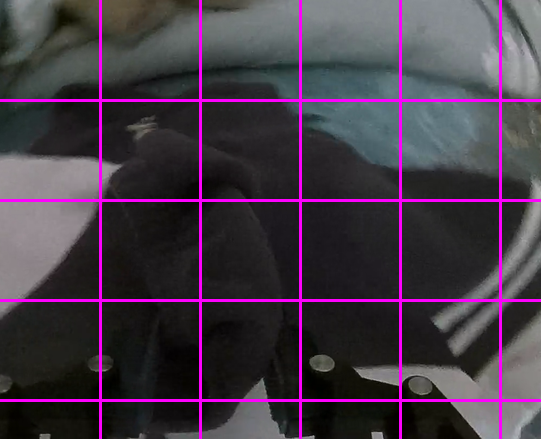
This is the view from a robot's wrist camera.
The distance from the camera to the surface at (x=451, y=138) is 0.217 metres.
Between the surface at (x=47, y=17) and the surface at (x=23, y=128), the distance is 0.112 metres.
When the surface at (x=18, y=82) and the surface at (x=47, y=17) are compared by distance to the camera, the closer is the surface at (x=47, y=17).
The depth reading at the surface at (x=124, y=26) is 0.199 metres.
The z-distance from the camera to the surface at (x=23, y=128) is 0.240 metres.
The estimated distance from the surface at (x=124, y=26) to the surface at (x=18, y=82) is 0.114 metres.
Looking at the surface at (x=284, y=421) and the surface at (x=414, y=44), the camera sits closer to the surface at (x=284, y=421).
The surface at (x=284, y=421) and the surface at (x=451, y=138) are 0.223 metres apart.
